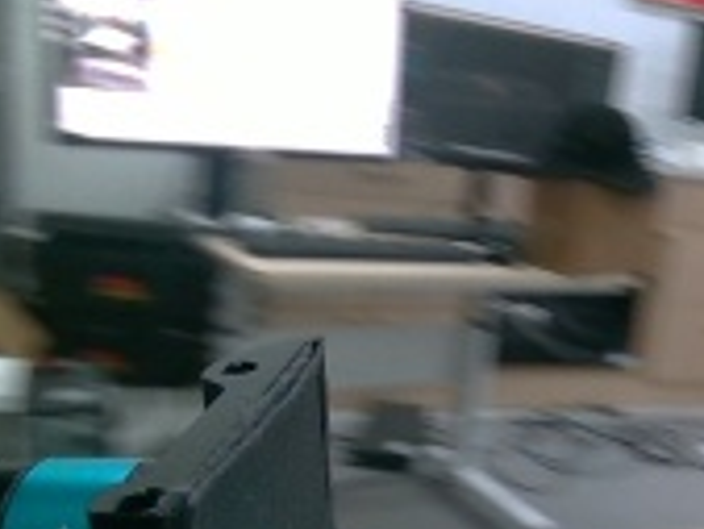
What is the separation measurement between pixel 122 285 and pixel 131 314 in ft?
0.298

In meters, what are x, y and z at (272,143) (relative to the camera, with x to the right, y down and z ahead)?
(-0.144, -0.233, 1.876)

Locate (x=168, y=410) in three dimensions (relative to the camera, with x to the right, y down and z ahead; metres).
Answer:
(-0.534, 0.444, 2.854)

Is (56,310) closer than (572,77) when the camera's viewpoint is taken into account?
No

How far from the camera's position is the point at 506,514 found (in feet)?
6.970

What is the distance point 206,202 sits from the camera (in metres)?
1.963

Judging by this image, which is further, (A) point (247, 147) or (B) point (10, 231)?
(B) point (10, 231)

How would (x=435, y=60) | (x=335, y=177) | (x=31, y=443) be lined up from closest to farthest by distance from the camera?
(x=31, y=443) → (x=435, y=60) → (x=335, y=177)

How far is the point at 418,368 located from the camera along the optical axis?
2190 mm

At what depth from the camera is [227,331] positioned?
6.606ft

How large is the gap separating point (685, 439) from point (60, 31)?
2232 mm

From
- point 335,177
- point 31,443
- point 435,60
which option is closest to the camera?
point 31,443

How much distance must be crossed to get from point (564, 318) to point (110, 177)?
1611 millimetres

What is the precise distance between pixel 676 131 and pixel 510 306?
1104 millimetres

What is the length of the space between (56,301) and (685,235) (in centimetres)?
206.9

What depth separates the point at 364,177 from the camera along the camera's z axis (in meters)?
2.830

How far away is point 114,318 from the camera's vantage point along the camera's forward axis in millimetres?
2912

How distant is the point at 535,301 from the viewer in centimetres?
308.7

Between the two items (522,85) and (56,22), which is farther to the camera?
(522,85)

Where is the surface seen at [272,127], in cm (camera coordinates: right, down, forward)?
(-14.3, -26.4, 187.1)

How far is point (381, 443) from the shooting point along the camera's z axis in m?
2.542

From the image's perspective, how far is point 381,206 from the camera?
2.847 meters

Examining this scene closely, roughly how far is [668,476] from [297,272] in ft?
5.109
